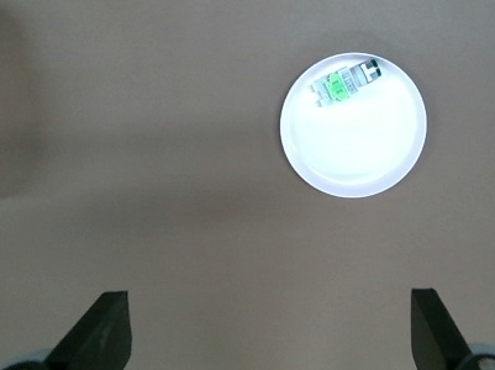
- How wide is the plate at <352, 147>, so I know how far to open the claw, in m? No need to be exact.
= 0.18
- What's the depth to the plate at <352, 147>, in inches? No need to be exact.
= 24
